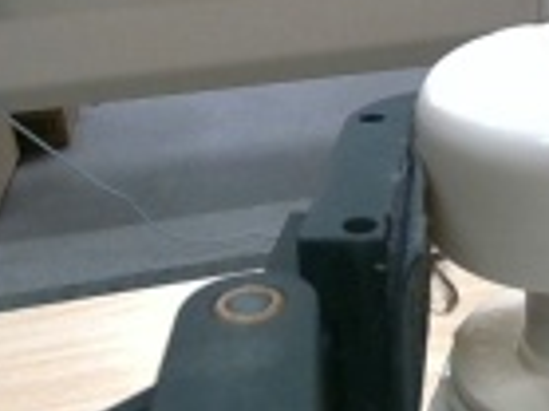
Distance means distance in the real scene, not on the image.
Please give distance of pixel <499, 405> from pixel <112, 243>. 1.88 metres.
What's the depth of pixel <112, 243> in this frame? 1.92 metres.
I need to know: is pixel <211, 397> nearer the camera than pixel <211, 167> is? Yep.
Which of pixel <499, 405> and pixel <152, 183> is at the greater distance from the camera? Pixel <152, 183>.
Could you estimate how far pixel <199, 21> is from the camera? 1.65 metres.
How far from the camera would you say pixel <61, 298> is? 1.77 metres.
